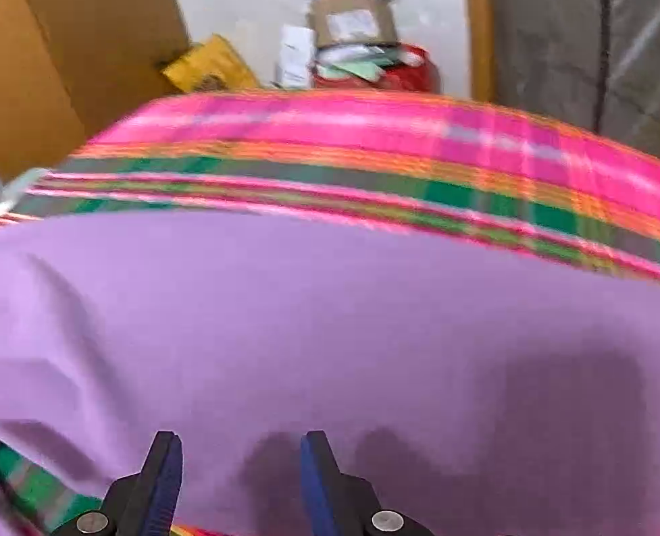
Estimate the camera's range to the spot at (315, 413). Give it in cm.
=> 16.3 centimeters.
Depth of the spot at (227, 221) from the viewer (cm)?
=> 26.7 centimeters.
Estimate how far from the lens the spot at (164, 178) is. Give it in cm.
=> 34.9 centimeters.
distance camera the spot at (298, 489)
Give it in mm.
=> 142 millimeters.
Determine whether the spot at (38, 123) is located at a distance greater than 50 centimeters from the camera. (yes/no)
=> Yes.
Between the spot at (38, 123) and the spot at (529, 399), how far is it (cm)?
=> 135.0 centimeters.
